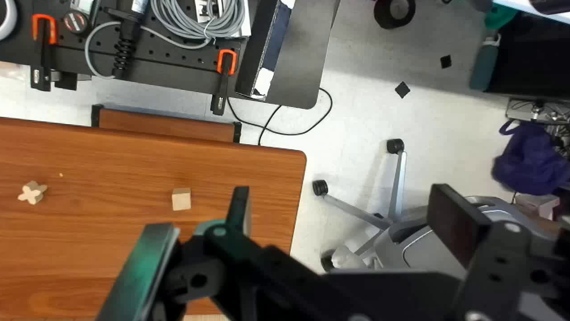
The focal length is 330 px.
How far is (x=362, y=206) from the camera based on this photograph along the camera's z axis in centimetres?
146.4

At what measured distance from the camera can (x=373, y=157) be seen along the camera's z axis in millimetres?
1426

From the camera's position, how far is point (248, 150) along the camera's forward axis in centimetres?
58.1

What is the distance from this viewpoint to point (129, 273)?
92 mm

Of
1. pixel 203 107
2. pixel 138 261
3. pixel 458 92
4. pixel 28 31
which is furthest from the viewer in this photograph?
pixel 458 92

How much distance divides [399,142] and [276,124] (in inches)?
20.81

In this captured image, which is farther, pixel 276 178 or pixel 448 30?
pixel 448 30

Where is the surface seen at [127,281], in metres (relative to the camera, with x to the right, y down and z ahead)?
(-0.043, 0.033, 0.089)

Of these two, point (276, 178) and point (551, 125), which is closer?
point (276, 178)

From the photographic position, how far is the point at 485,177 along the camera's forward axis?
5.184ft

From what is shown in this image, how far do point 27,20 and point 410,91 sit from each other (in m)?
1.282

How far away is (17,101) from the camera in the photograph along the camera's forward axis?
43.76 inches

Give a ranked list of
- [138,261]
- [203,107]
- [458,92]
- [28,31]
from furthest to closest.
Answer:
[458,92], [203,107], [28,31], [138,261]

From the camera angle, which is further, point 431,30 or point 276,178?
point 431,30

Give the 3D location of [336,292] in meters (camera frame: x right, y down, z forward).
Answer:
(0.012, 0.031, 0.077)

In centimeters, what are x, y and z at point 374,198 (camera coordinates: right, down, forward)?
(39.8, 17.1, 146.9)

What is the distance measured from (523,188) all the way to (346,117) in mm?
933

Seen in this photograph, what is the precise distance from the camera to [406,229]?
4.101 ft

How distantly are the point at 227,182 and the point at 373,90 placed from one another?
3.129 feet

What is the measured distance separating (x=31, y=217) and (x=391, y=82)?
1.256 metres

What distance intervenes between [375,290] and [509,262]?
39 millimetres

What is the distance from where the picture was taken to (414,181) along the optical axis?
1.495 m

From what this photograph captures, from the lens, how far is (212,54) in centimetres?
54.8
